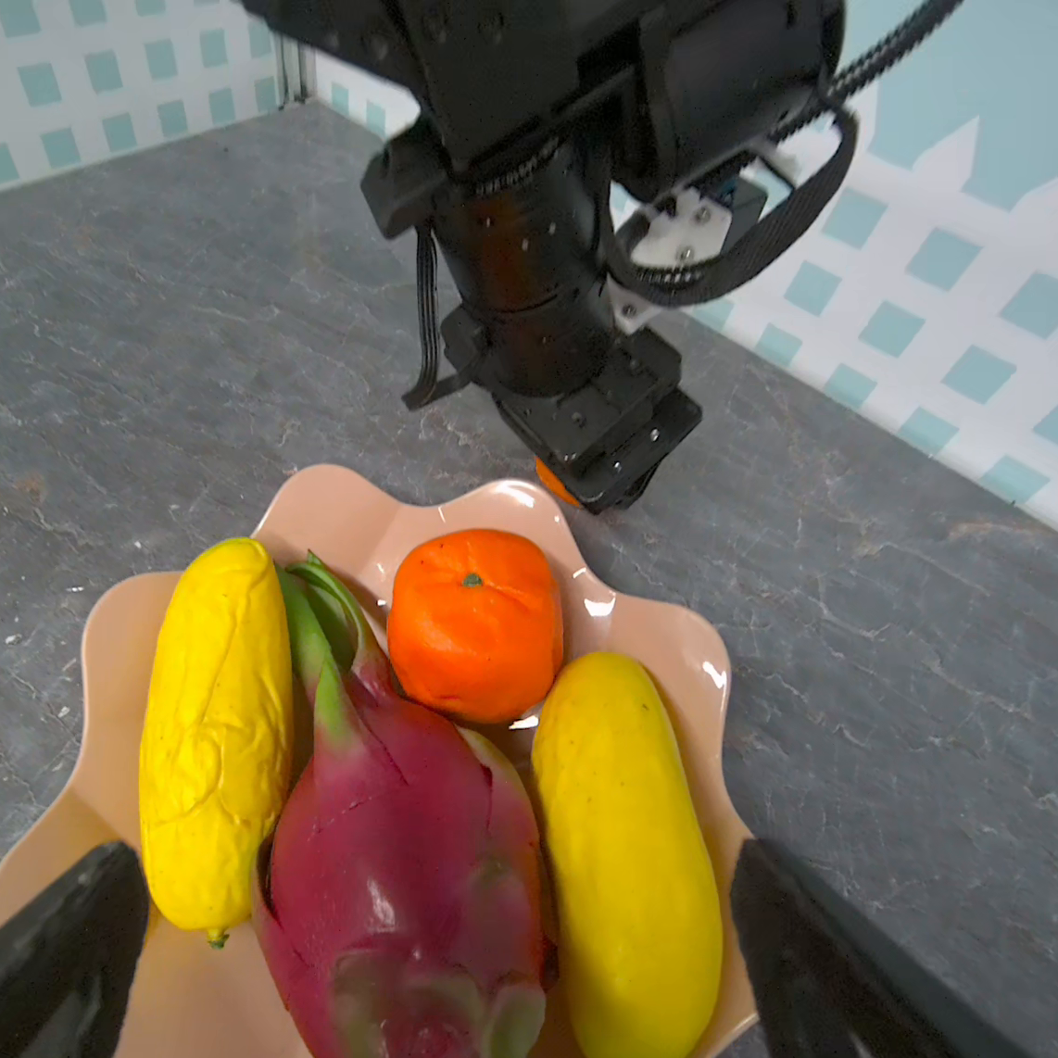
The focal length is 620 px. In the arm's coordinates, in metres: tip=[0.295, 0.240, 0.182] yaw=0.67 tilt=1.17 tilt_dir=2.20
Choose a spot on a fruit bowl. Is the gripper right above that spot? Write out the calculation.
Fruit bowl: pixel (208, 1051)
Where the gripper would land: (402, 964)
Gap right in the image: about -0.054 m
Gap up in the image: about -0.013 m
Image right, in the arm's axes = (cos(yaw), sin(yaw)) = (cos(0.67), sin(0.67)) = (0.784, 0.621)
Image up, in the arm's axes = (-sin(yaw), cos(yaw)) = (-0.621, 0.784)
Move = gap right * image right + gap up * image up = -0.054 * (0.784, 0.621) + (-0.013) * (-0.621, 0.784) = (-0.034, -0.044) m
Goal = tip + move = (0.295, 0.240) + (-0.034, -0.044) = (0.261, 0.196) m
Length of the move = sqrt((-0.034)^2 + (-0.044)^2) = 0.056 m
Lined up (within 0.02 m)? 0.056 >= 0.02, so no
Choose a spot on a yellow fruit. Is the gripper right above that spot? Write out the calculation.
Yellow fruit: pixel (641, 928)
Where the gripper would land: (402, 964)
Gap right in the image: about 0.066 m
Gap up in the image: about 0.010 m
Image right, in the arm's axes = (cos(yaw), sin(yaw)) = (cos(0.67), sin(0.67)) = (0.784, 0.621)
Image up, in the arm's axes = (-sin(yaw), cos(yaw)) = (-0.621, 0.784)
Move = gap right * image right + gap up * image up = 0.066 * (0.784, 0.621) + 0.010 * (-0.621, 0.784) = (0.046, 0.049) m
Goal = tip + move = (0.295, 0.240) + (0.046, 0.049) = (0.341, 0.289) m
Length of the move = sqrt(0.046^2 + 0.049^2) = 0.067 m
Lined up (within 0.02 m)? 0.067 >= 0.02, so no
